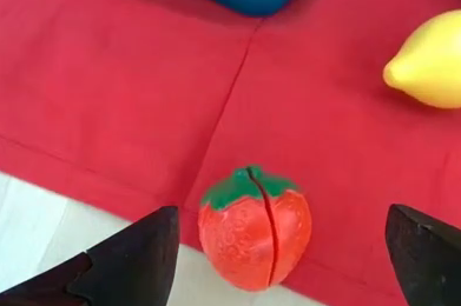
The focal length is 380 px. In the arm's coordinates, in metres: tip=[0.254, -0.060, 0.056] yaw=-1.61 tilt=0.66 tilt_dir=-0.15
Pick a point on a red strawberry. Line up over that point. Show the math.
Red strawberry: at (254, 226)
Spot straight below the gripper: (264, 232)
Error right in the image ≈ -0.004 m
Error up in the image ≈ 0.002 m
Image right, in the arm's axes = (cos(yaw), sin(yaw)) = (cos(-1.61), sin(-1.61)) = (-0.039, -0.999)
Image up, in the arm's axes = (-sin(yaw), cos(yaw)) = (0.999, -0.039)
Move = error right × image right + error up × image up = -0.004 × (-0.039, -0.999) + 0.002 × (0.999, -0.039) = (0.002, 0.004) m
Goal = tip + move = (0.254, -0.060) + (0.002, 0.004) = (0.256, -0.056) m
Length of the move = √(0.002² + 0.004²) = 0.004 m
Lined up to begin with (within 0.02 m)? 0.004 < 0.02, so yes
